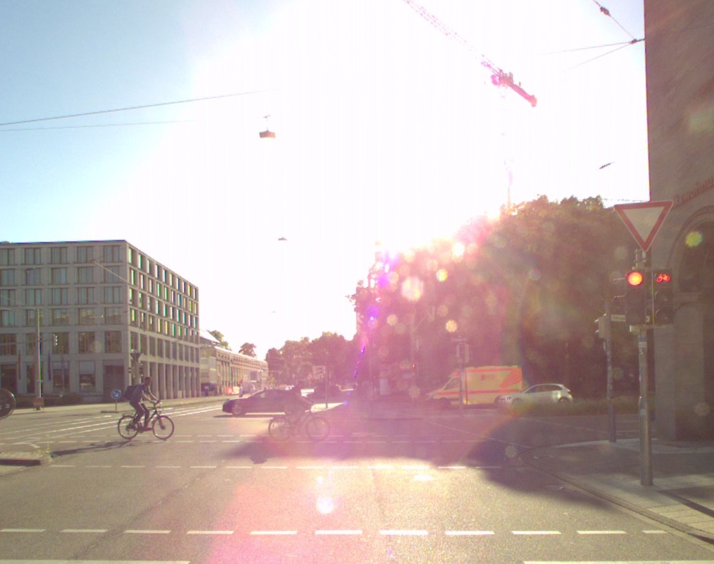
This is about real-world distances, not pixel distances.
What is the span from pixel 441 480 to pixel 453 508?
2.35 m

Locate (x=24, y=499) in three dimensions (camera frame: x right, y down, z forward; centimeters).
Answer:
(-465, 298, 765)

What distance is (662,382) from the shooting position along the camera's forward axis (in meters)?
14.0

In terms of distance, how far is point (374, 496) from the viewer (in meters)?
7.96

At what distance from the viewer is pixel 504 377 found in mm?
36940

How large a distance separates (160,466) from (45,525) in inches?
194

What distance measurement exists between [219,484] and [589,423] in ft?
51.1

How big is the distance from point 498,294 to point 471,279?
95.1 inches

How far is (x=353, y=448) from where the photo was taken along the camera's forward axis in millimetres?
14063

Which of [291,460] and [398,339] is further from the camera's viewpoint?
[398,339]

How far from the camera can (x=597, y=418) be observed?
21730 mm

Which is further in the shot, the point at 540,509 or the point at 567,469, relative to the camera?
the point at 567,469

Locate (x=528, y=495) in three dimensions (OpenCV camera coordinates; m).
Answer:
(2.44, 3.00, 7.93)

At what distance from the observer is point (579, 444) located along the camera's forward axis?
1384 cm

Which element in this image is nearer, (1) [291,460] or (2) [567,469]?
(2) [567,469]

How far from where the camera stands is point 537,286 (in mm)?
43459

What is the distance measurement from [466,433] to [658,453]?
7251mm

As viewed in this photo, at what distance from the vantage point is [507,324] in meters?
42.6

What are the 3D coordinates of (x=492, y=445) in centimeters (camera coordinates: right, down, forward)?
(357, 423, 1482)

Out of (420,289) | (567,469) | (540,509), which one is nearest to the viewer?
(540,509)

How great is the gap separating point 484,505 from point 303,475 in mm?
3752

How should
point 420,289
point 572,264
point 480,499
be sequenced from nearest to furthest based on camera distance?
point 480,499 → point 572,264 → point 420,289

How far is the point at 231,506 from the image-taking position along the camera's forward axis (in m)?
7.20
